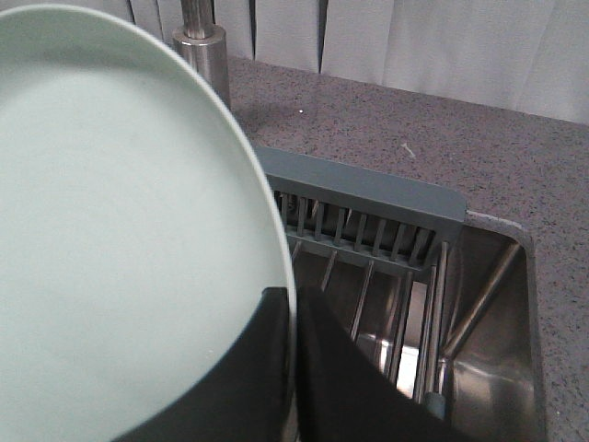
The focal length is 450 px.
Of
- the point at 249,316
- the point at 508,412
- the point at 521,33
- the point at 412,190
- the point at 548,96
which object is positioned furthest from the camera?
the point at 548,96

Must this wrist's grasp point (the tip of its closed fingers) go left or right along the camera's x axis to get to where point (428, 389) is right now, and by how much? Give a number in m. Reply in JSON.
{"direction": "right", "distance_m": 0.082}

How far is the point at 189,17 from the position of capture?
37.0 cm

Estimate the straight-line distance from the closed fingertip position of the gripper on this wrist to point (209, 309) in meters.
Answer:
0.035

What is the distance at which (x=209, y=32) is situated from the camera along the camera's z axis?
1.235 ft

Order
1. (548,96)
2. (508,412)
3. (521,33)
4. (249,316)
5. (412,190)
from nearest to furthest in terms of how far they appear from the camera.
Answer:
1. (249,316)
2. (508,412)
3. (412,190)
4. (521,33)
5. (548,96)

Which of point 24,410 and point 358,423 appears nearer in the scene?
point 358,423

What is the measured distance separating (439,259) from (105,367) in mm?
283

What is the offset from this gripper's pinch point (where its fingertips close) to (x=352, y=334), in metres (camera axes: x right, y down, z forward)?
(0.044, 0.067, 0.222)

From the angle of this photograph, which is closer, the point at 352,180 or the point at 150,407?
the point at 150,407

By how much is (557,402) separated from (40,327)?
267 millimetres

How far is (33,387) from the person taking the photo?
0.159 metres

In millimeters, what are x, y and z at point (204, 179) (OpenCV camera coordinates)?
(-28, -9, 145)

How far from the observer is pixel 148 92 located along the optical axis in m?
0.149

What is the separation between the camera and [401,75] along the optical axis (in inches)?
19.86

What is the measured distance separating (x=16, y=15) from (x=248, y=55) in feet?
1.399

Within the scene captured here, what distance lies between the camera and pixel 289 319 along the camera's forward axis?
10.0 centimetres

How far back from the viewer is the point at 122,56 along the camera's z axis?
147 millimetres

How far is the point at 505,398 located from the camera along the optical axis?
31.2 centimetres

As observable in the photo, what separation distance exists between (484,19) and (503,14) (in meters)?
0.017

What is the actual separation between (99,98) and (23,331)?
87 millimetres

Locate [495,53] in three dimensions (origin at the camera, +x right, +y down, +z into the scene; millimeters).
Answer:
(201, -151, 456)

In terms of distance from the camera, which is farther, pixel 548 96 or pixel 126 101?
pixel 548 96

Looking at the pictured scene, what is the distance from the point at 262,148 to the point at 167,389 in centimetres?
29.4

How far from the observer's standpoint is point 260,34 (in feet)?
1.723

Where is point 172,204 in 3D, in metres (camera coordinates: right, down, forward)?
(-0.039, 0.000, 0.149)

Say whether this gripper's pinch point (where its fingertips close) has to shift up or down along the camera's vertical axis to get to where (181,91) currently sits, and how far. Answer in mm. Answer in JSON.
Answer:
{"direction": "up", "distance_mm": 66}
